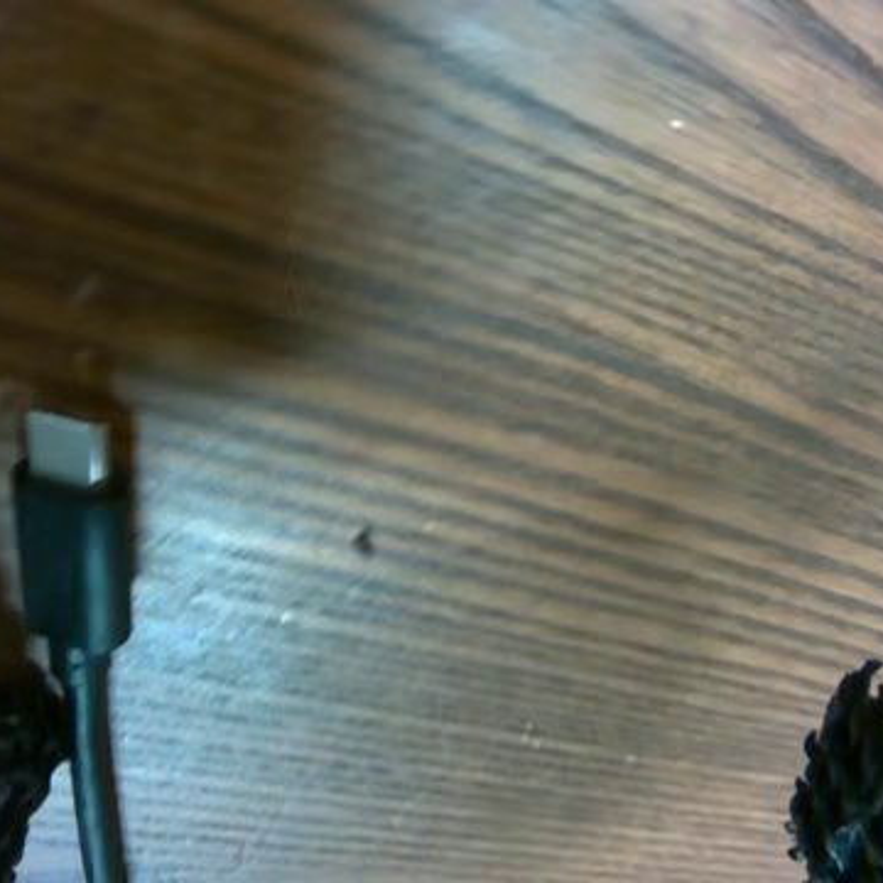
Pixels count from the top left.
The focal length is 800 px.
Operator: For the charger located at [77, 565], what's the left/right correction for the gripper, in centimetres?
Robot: Left 3.9 centimetres
